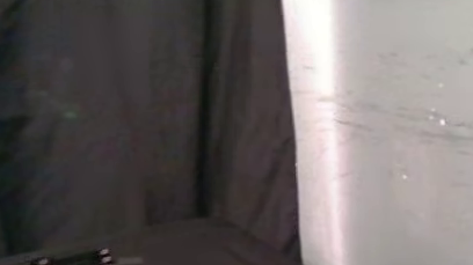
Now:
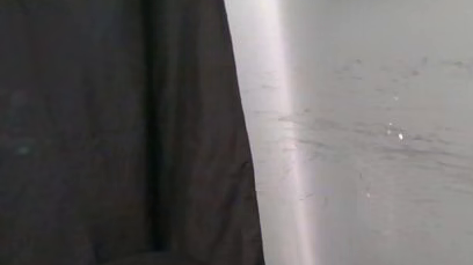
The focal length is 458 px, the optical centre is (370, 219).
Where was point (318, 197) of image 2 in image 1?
[353, 177]
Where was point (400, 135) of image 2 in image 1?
[442, 121]
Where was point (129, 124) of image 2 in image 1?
[185, 95]
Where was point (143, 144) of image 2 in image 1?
[196, 115]
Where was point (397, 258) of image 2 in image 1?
[428, 239]
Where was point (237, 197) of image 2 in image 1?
[278, 171]
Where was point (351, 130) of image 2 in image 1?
[393, 113]
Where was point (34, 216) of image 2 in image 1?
[96, 177]
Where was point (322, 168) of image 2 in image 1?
[360, 149]
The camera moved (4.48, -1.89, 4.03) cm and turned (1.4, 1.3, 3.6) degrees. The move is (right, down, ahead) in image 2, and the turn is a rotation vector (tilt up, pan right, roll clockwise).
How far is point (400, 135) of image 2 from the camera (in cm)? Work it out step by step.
In image 1: (442, 121)
Lens distortion: small
Without the rotation = (442, 121) rotated by (-1.4, -1.3, -3.6) degrees = (425, 129)
Shift in x = 425 - 400 = 25 px
Pixels from centre = 425 - 370 = 55 px
Depth = (focal length * move right - pixels from centre * move ahead) / shift = (458 * 4.48 - 55 * 4.03) / 25 = (2051.84 - 221.65) / 25 = 1830.19 / 25 = 73.2 cm
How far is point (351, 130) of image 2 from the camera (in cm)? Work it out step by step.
In image 1: (393, 113)
Lens distortion: small
Without the rotation = (393, 113) rotated by (-1.4, -1.3, -3.6) degrees = (376, 124)
Shift in x = 376 - 351 = 25 px
Pixels from centre = 376 - 370 = 6 px
Depth = (focal length * move right - pixels from centre * move ahead) / shift = (458 * 4.48 - 6 * 4.03) / 25 = (2051.84 - 24.18) / 25 = 2027.66 / 25 = 81.1 cm
